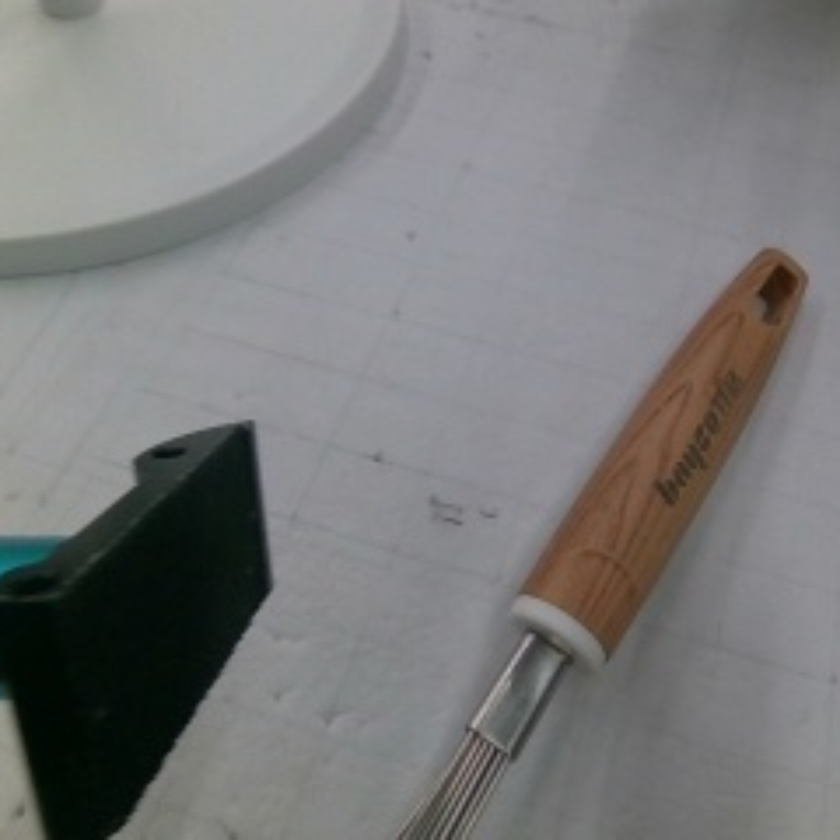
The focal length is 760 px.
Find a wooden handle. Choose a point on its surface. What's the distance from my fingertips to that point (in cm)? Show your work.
Where the fingertips would meet: pixel (586, 470), depth ≈ 11.4 cm
Wooden handle: pixel (610, 547), depth ≈ 14.4 cm
Ahead = object depth - fingertip depth = 14.4 - 11.4 = 3.0 cm
Right of the fingertips ≈ 0.7 cm
Down from the fingertips ≈ 1.7 cm
Total distance = √(ahead² + right² + down²) = √(3.0² + 0.7² + 1.7²) = 3.5 cm
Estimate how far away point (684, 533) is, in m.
0.157
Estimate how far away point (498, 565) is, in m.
0.165
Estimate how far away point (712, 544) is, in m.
0.170
